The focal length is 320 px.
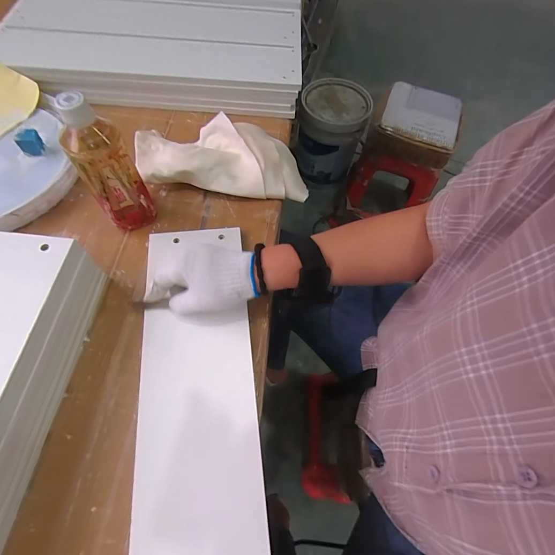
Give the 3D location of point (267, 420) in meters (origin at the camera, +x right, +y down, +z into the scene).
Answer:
(-0.036, 0.491, 1.086)

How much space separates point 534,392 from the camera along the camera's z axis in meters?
0.181

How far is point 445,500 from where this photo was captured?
229mm

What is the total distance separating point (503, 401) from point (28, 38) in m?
0.926

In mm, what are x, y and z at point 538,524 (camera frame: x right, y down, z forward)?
(142, 135, 173)

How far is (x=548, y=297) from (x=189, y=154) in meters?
0.464

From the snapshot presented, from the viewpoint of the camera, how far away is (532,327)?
18.4 centimetres

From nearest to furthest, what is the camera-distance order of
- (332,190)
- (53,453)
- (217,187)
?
1. (53,453)
2. (217,187)
3. (332,190)

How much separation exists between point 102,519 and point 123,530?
25 mm

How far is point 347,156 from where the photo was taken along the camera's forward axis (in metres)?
1.491

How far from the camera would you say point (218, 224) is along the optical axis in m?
0.482

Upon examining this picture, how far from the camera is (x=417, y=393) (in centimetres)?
27.7

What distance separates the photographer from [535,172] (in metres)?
0.208

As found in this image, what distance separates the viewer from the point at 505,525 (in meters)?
0.188

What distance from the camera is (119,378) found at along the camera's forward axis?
37.7 cm

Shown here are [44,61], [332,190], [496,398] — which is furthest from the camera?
[332,190]

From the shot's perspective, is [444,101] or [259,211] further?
[444,101]

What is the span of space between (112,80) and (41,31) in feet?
0.694

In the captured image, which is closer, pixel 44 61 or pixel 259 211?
pixel 259 211

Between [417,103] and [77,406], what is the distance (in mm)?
1304

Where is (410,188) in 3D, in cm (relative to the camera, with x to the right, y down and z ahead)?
(72.0, -48.4, 172.0)

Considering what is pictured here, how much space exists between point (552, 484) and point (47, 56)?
0.961 m
